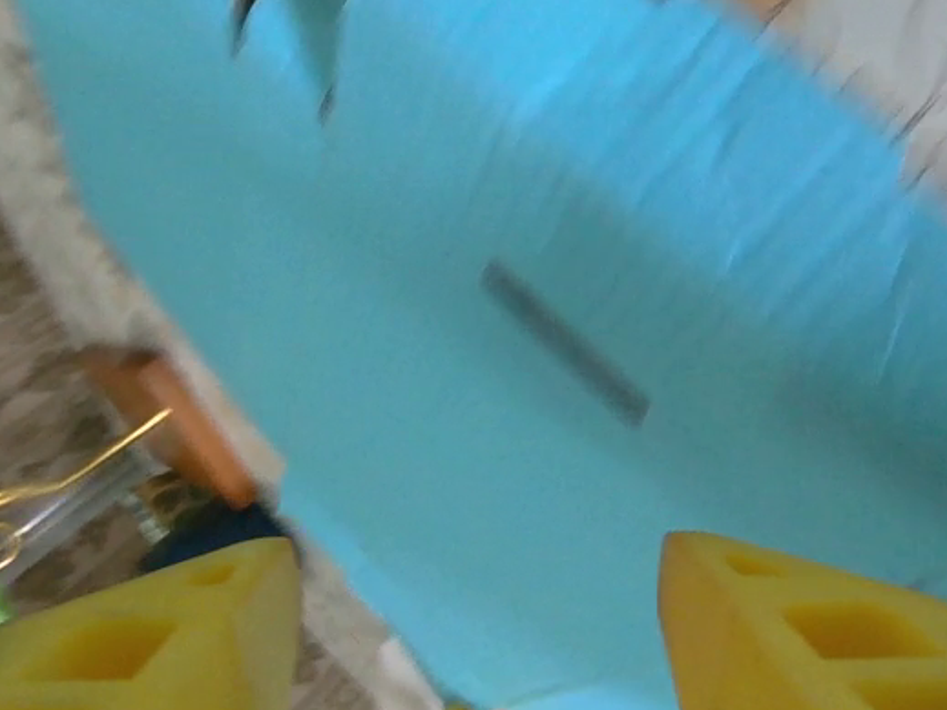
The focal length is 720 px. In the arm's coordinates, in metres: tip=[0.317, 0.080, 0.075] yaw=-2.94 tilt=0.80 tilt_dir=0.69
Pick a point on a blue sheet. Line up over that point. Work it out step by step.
Blue sheet: pixel (829, 367)
Spot straight below the gripper: (726, 294)
Gap right in the image ≈ 0.021 m
Gap up in the image ≈ 0.010 m, ignoring height (the point only appears below the landing spot because of the viewpoint)
Image right, in the arm's axes = (cos(yaw), sin(yaw)) = (cos(-2.94), sin(-2.94)) = (-0.980, -0.200)
Image up, in the arm's axes = (-sin(yaw), cos(yaw)) = (0.200, -0.980)
Move = gap right × image right + gap up × image up = 0.021 × (-0.980, -0.200) + 0.010 × (0.200, -0.980) = (-0.019, -0.014) m
Goal = tip + move = (0.317, 0.080) + (-0.019, -0.014) = (0.298, 0.066) m
Distance to move = √((-0.019)² + (-0.014)²) = 0.024 m
Lined up before moving (within 0.02 m)? 0.024 ≥ 0.02, so no
